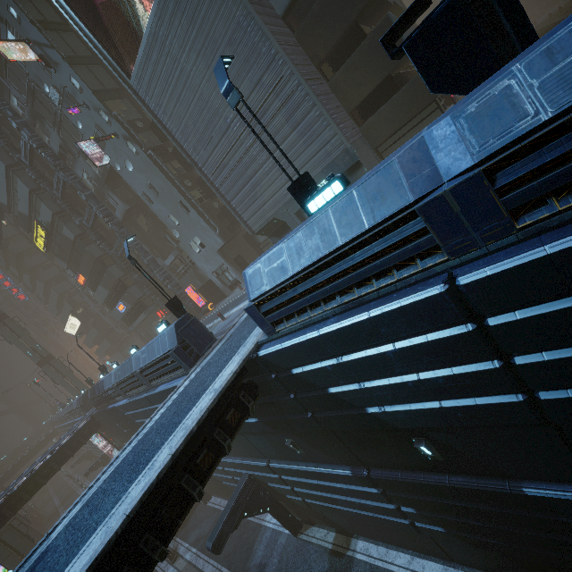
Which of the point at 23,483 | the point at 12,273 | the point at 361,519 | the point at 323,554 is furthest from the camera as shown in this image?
the point at 12,273

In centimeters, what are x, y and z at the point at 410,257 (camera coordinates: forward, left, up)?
(558, -243, 55)

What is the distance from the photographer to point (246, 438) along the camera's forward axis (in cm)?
1406

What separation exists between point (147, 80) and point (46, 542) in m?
22.2

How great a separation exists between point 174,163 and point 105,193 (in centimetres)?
928

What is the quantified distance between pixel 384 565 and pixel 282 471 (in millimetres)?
5941

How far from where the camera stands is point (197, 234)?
85.0 feet

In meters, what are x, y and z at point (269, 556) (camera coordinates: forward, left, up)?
(17.06, 0.99, -16.13)

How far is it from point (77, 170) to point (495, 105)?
116 feet

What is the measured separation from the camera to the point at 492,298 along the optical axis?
15.2ft

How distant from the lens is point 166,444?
7387 millimetres

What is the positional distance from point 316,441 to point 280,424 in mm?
1509

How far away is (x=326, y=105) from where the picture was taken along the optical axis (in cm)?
1498

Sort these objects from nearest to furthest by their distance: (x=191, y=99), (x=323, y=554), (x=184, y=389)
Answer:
1. (x=184, y=389)
2. (x=323, y=554)
3. (x=191, y=99)

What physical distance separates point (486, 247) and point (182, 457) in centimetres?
830

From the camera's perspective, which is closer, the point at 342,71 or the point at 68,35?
the point at 342,71

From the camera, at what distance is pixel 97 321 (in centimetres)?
5138

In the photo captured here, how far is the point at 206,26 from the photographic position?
1459 centimetres

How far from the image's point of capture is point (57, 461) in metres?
27.3

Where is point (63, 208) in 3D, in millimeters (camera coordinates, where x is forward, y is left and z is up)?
(29641, 23018, 8012)

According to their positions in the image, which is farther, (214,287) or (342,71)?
(214,287)

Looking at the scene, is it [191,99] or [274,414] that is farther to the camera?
[191,99]

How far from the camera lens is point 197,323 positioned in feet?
45.8
